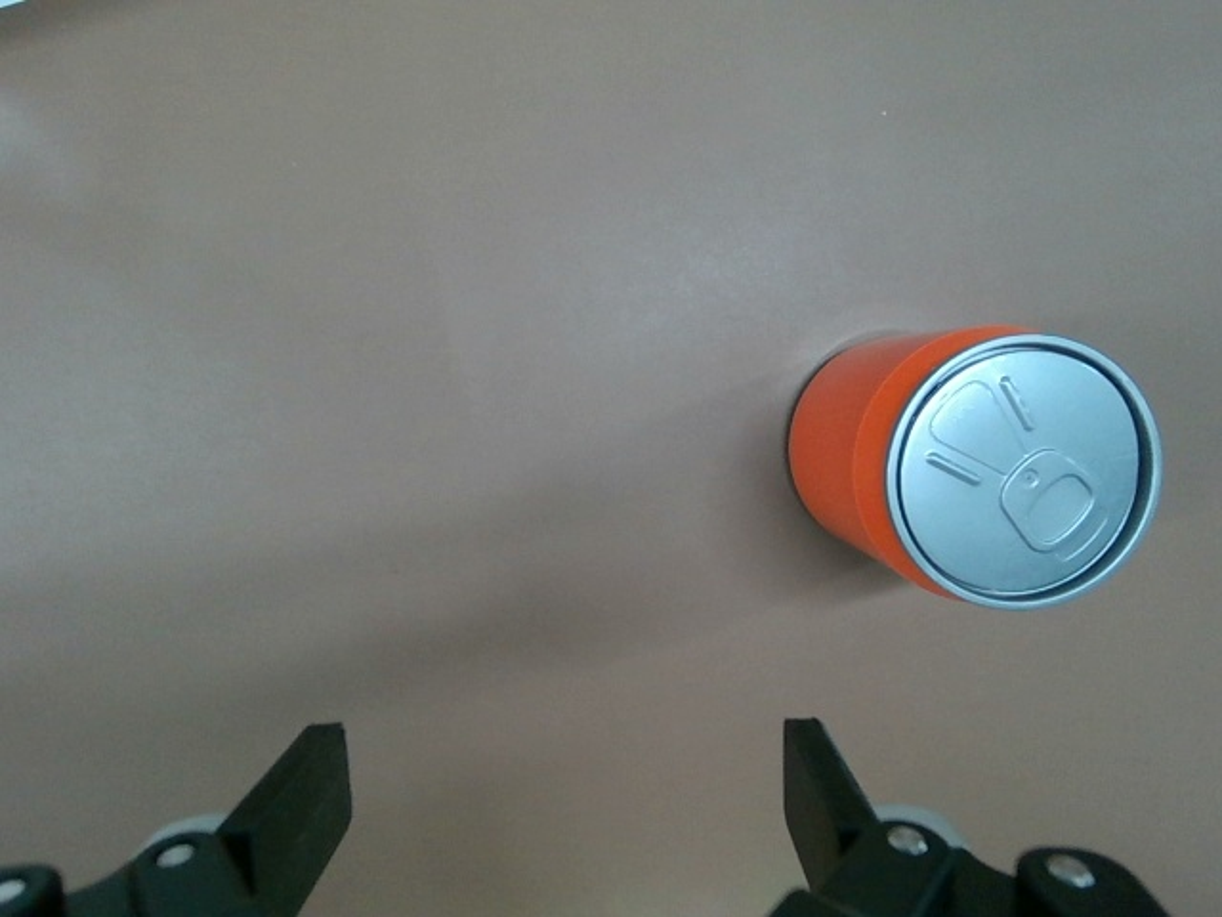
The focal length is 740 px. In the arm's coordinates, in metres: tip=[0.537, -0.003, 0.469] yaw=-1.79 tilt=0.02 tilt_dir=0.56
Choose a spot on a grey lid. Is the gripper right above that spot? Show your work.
Grey lid: pixel (1024, 467)
Going straight down, the gripper lands at: (604, 474)
Error right in the image ~ 0.254 m
Error up in the image ~ 0.025 m
Image right, in the arm's axes = (cos(yaw), sin(yaw)) = (cos(-1.79), sin(-1.79)) = (-0.217, -0.976)
Image up, in the arm's axes = (-sin(yaw), cos(yaw)) = (0.976, -0.217)
Move = error right * image right + error up * image up = 0.254 * (-0.217, -0.976) + 0.025 * (0.976, -0.217) = (-0.031, -0.253) m
Target = tip + move = (0.537, -0.003) + (-0.031, -0.253) = (0.506, -0.256) m
Distance to move = sqrt((-0.031)**2 + (-0.253)**2) = 0.255 m
Lined up (within 0.02 m)? 0.255 >= 0.02, so no
